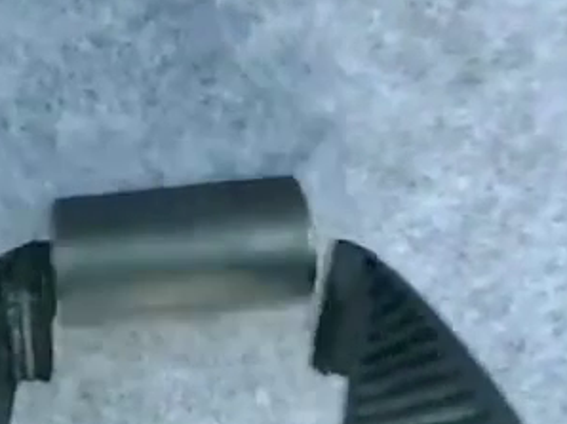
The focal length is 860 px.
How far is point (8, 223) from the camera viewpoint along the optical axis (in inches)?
5.17

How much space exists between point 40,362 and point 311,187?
4.7 centimetres

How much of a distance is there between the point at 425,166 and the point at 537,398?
50 mm

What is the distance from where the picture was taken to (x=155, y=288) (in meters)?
0.11

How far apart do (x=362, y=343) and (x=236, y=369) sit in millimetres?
46

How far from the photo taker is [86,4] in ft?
0.37

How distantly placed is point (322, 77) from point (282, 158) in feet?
0.05

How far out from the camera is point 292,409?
154 mm

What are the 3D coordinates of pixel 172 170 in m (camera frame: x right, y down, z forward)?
(-0.017, -0.006, 0.128)

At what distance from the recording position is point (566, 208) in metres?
0.14

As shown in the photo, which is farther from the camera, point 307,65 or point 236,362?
point 236,362

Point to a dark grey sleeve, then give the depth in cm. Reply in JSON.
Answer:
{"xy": [181, 250], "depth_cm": 11.4}

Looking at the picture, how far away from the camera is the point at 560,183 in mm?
133

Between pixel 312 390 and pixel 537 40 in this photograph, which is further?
pixel 312 390

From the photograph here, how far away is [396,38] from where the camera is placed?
0.12m

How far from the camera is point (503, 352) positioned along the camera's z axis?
15.0cm

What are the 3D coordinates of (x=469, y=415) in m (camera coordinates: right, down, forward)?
(0.020, 0.022, 0.099)

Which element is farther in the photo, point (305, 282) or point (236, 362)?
point (236, 362)
